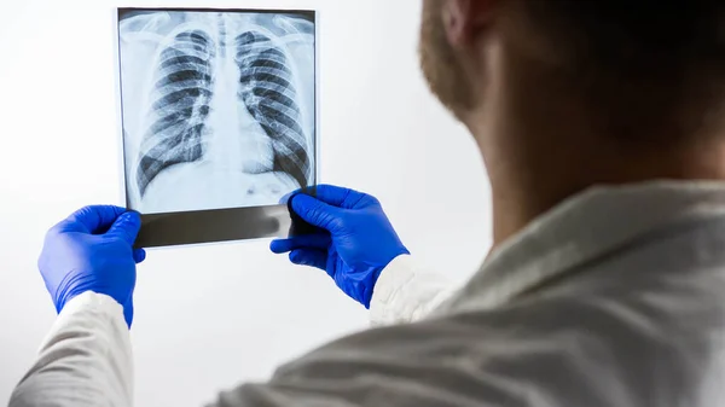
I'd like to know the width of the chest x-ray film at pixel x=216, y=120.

1.2 feet

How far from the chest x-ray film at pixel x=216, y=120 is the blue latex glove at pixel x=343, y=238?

0.9 feet

